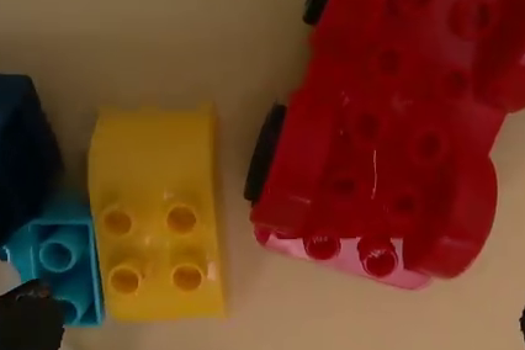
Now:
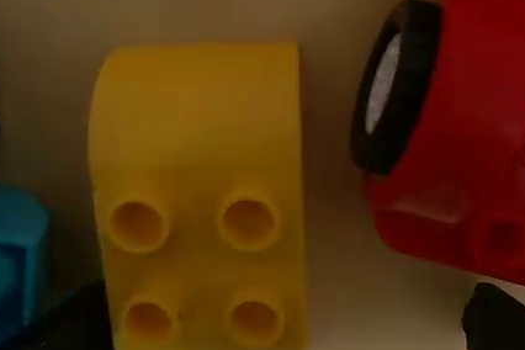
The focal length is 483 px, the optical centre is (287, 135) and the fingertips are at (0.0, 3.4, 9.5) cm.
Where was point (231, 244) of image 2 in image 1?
[172, 234]
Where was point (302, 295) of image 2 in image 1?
[217, 264]
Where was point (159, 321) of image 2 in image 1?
[132, 280]
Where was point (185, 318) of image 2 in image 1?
[147, 278]
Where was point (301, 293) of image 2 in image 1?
[216, 263]
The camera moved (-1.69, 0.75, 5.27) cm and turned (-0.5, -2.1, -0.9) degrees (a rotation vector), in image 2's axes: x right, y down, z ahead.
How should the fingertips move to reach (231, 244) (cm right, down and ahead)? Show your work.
Match in image 1: (172, 234)
Lens distortion: small
Corrected for the turn = (172, 234) rotated by (0.5, 2.1, 0.9) degrees = (189, 227)
Disparity in x = 189 − 231 = -42 px
Pixels from centre = 189 − 287 = -98 px
Depth = (focal length × move right − pixels from centre × move ahead) / disparity = (483 × (-1.69) − (-98) × 5.27) / (-42) = (-816.27 − (-516.46)) / (-42) = -299.81 / (-42) = 7.1 cm
Right of the camera = (x − centre x) × depth / focal length = (231 − 287) × 7.1 / 483 = -0.8 cm
Down from the camera = (y − centre y) × depth / focal length = (244 − 135) × 7.1 / 483 = 1.6 cm
Offset = (right, down, depth) − fingertips = (-0.8, 1.6, 7.1) − (0.0, 3.4, 9.5) = (-0.8, -1.8, -2.4) cm
Is that point where the fingertips would close? no
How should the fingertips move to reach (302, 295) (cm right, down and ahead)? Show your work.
Match in image 1: (217, 264)
Lens distortion: small
Corrected for the turn = (217, 264) rotated by (0.5, 2.1, 0.9) degrees = (233, 258)
Disparity in x = 233 − 302 = -69 px
Pixels from centre = 233 − 287 = -54 px
Depth = (focal length × move right − pixels from centre × move ahead) / disparity = (483 × (-1.69) − (-54) × 5.27) / (-69) = (-816.27 − (-284.58)) / (-69) = -531.69 / (-69) = 7.7 cm
Right of the camera = (x − centre x) × depth / focal length = (302 − 287) × 7.7 / 483 = 0.2 cm
Down from the camera = (y − centre y) × depth / focal length = (295 − 135) × 7.7 / 483 = 2.6 cm
Offset = (right, down, depth) − fingertips = (0.2, 2.6, 7.7) − (0.0, 3.4, 9.5) = (0.2, -0.8, -1.8) cm
Is that point where the fingertips would close? maybe
